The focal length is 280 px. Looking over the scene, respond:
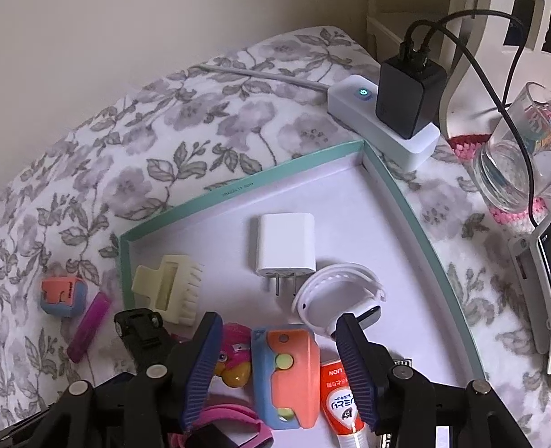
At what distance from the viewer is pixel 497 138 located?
0.212 meters

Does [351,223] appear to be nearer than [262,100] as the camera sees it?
Yes

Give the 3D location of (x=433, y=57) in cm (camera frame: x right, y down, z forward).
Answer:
(21.5, -23.5, 28.7)

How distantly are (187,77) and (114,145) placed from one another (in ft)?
0.481

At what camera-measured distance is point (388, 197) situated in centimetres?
21.5

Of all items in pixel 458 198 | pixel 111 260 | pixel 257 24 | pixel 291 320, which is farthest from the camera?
pixel 257 24

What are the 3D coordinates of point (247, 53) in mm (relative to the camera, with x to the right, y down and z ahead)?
(-42, -261, 366)

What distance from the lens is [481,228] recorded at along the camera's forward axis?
0.658 feet

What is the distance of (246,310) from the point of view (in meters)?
0.205

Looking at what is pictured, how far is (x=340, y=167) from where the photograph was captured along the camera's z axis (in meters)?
0.243

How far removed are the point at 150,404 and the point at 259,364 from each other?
0.351 feet

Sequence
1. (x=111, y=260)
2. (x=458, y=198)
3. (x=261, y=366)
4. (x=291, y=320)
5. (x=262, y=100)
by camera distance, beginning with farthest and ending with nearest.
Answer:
(x=262, y=100), (x=111, y=260), (x=458, y=198), (x=291, y=320), (x=261, y=366)

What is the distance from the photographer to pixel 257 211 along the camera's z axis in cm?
24.1

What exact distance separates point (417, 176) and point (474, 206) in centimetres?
6.3

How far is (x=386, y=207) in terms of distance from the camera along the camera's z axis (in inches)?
8.69

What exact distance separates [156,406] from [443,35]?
414 mm

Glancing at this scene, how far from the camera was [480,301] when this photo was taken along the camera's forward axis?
0.174 metres

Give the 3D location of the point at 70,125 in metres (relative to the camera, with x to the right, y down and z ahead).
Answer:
(-0.370, -0.187, 0.380)

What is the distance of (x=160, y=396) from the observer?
0.064m

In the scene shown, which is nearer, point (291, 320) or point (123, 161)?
point (291, 320)

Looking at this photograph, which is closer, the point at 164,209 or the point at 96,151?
the point at 164,209

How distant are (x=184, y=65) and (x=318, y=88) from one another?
0.785 feet

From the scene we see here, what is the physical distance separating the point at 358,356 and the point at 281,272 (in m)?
0.114
